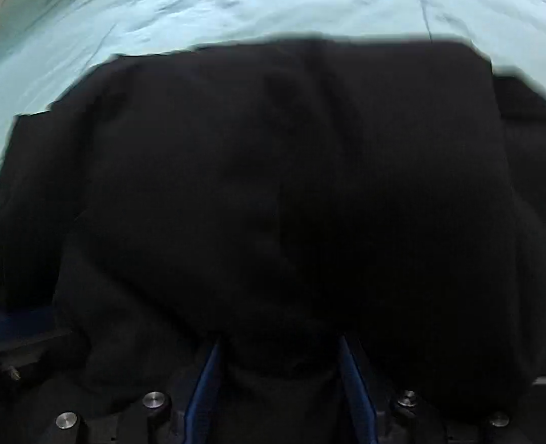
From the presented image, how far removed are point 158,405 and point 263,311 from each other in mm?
42

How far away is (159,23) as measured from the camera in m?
0.269

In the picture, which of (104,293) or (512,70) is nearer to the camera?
(104,293)

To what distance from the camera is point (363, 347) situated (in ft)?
0.279

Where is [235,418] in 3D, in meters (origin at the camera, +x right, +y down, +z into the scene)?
(-0.012, 0.058, 0.080)

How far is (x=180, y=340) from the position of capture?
3.88 inches

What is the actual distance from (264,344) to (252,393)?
1.7cm

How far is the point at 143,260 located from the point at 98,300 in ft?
0.084

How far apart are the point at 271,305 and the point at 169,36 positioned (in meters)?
0.281

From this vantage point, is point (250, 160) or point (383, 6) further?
point (383, 6)

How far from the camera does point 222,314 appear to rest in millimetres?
94

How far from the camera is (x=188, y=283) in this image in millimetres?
95

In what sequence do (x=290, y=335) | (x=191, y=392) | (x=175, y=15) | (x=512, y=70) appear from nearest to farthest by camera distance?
(x=191, y=392) → (x=290, y=335) → (x=512, y=70) → (x=175, y=15)

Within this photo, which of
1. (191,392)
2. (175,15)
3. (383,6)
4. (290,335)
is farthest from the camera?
(175,15)

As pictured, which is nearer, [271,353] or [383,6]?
[271,353]

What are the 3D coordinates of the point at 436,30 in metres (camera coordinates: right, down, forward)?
(0.125, -0.160, 0.191)

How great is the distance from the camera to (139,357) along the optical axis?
93 mm

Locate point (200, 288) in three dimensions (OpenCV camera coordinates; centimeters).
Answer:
(-2.3, 2.0, 9.4)

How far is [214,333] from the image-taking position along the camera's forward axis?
97mm

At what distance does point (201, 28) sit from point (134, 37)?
0.091 m

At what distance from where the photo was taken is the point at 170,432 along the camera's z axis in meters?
0.058

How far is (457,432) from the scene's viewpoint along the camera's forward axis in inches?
2.08

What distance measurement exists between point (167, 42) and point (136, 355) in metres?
0.272
